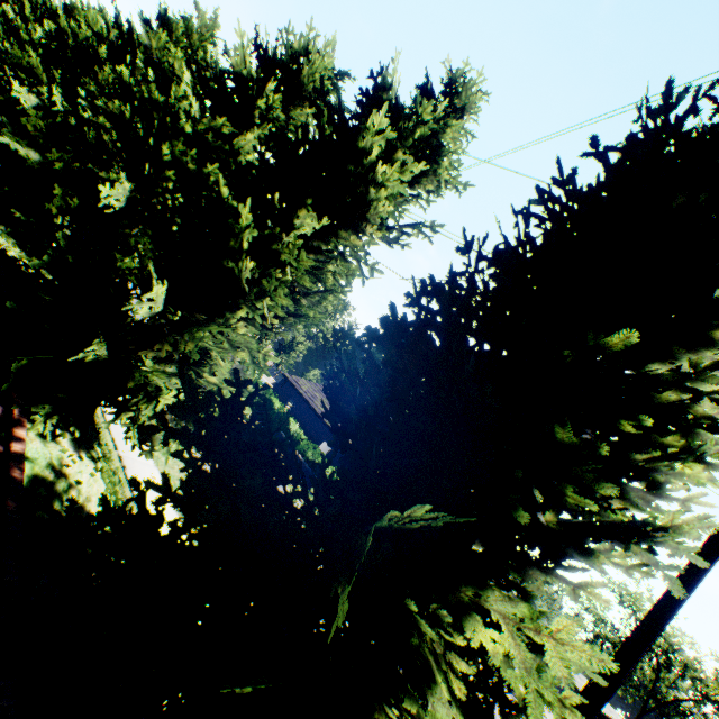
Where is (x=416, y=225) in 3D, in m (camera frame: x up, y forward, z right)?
(2.90, 7.77, 1.23)

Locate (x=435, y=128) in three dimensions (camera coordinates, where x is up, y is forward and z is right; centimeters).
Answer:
(464, 722, 152)

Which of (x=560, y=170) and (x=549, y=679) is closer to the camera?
(x=549, y=679)

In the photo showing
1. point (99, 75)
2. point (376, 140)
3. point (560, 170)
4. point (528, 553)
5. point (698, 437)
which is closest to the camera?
point (528, 553)

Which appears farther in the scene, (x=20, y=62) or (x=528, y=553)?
(x=20, y=62)

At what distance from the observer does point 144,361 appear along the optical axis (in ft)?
18.6

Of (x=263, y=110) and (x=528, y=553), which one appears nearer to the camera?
(x=528, y=553)

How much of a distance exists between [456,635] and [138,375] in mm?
5085

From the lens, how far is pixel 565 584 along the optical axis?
11.9 ft

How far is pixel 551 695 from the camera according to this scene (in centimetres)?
245

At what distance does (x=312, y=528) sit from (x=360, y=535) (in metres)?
1.13

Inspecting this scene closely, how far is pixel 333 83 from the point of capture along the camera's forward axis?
1157 centimetres

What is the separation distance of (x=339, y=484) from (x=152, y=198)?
9764 millimetres

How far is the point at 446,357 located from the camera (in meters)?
3.30

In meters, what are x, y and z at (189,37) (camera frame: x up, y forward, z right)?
(14.93, 16.67, -7.89)

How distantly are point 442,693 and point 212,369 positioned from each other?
18.8 feet

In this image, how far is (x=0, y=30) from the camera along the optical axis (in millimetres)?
30109

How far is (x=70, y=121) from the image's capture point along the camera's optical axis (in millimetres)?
12203

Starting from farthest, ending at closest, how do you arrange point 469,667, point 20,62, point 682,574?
point 20,62 > point 682,574 > point 469,667

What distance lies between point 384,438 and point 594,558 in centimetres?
234

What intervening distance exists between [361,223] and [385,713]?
6.95m

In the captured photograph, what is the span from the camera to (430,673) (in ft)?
8.95

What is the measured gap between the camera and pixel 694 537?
297 cm
